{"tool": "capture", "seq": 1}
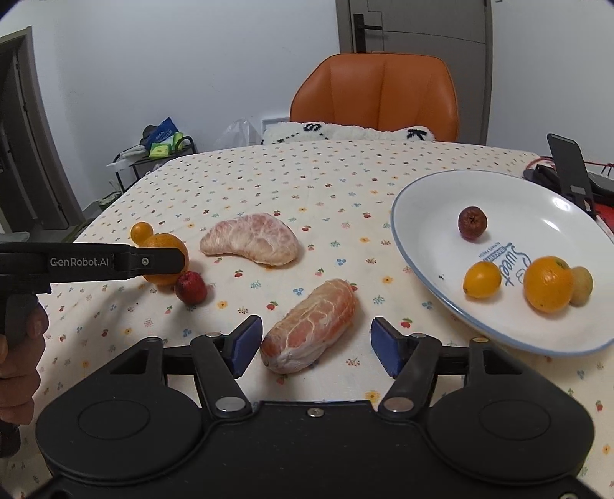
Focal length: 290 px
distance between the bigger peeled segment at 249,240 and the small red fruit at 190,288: 6.6 cm
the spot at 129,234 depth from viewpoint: 29.4 cm
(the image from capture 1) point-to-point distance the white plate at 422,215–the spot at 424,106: 54.8 cm
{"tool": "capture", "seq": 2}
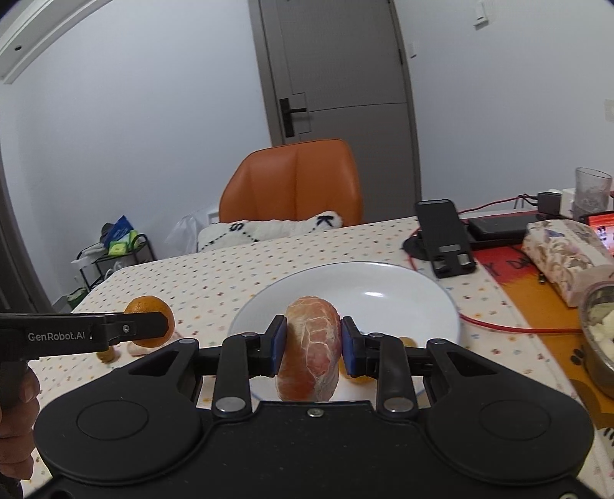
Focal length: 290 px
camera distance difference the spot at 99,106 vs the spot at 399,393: 132.4 cm
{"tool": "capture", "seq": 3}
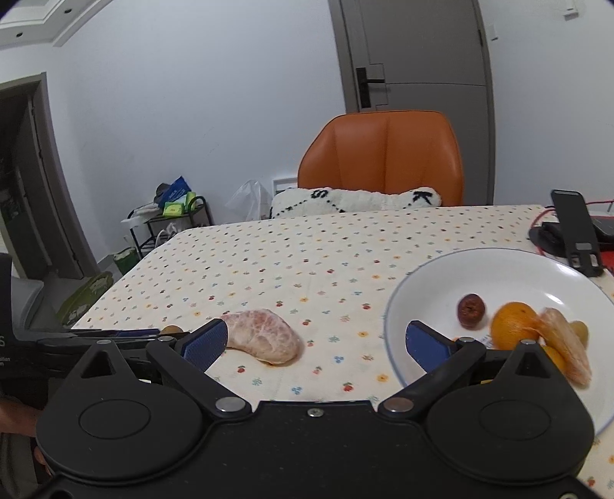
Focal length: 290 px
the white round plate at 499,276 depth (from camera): 23.3 cm
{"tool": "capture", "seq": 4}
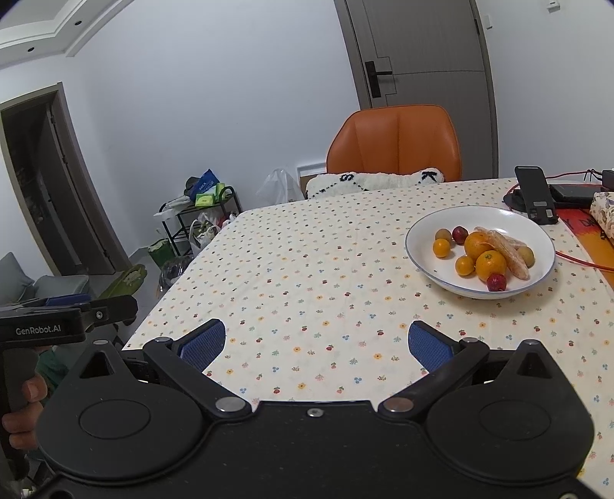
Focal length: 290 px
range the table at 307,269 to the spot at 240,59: 178.4 cm
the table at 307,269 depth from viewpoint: 43.9 cm
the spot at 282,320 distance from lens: 35.4 cm
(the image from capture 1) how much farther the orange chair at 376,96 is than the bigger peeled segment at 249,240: 47.5 cm
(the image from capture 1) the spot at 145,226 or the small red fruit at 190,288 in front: the small red fruit at 190,288
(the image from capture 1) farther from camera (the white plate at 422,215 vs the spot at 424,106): the spot at 424,106
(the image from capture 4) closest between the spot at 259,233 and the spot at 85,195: the spot at 259,233
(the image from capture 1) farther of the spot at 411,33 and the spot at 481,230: the spot at 411,33
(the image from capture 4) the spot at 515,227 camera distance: 34.8 cm
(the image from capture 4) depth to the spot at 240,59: 154.4 cm
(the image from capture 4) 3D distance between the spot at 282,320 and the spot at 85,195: 285.1 cm
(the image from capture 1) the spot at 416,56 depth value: 61.2 cm
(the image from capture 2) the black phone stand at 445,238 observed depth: 36.5 cm
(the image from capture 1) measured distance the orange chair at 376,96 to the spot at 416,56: 17.1 cm
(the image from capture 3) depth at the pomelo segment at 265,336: 23.1 cm
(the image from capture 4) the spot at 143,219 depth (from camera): 239.5 cm
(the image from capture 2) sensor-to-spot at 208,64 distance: 138.8 cm
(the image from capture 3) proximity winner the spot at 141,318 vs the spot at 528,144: the spot at 141,318
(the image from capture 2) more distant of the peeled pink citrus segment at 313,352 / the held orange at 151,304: the held orange
